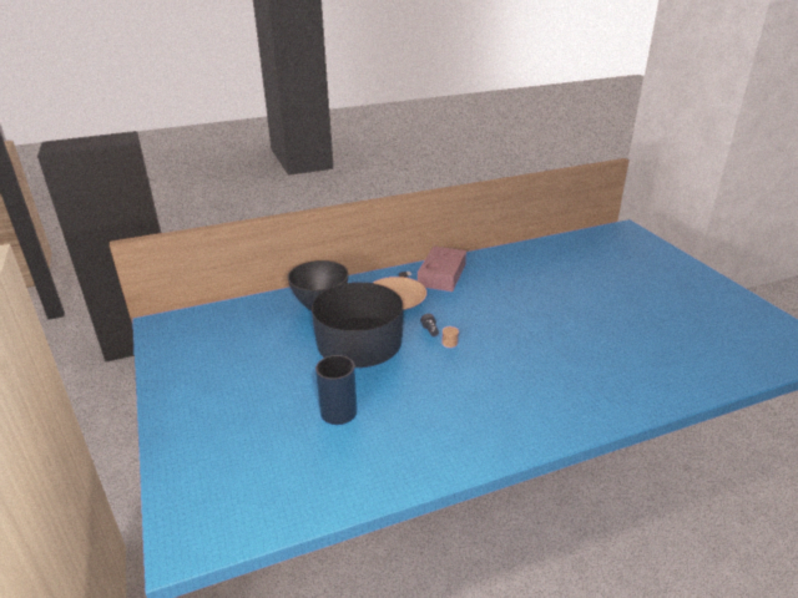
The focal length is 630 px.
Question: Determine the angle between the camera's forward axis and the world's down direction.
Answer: 58°

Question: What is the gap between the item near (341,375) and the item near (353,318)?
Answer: 63 millimetres

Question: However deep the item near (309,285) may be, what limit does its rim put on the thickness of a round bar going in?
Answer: 128 millimetres

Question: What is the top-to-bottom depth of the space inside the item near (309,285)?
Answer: 68 millimetres

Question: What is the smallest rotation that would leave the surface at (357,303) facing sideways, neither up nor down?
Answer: 2°

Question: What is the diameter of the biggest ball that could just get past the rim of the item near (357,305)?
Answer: 180 millimetres

